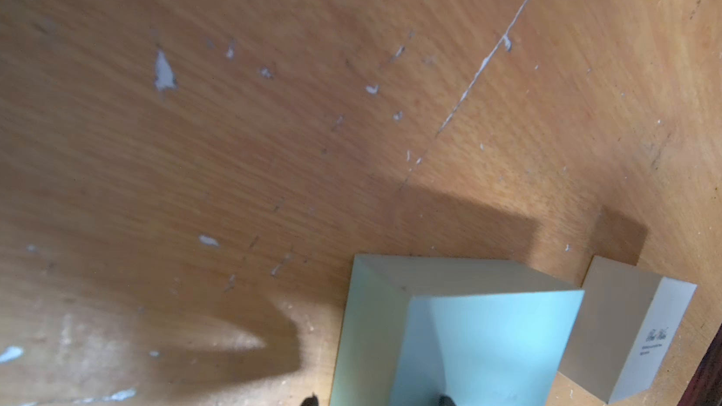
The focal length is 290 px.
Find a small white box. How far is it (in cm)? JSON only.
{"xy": [635, 304], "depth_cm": 17.6}
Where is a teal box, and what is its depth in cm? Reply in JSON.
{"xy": [460, 327], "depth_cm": 8.9}
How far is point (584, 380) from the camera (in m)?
0.194
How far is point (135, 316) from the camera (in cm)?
7.9
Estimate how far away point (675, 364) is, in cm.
39.9
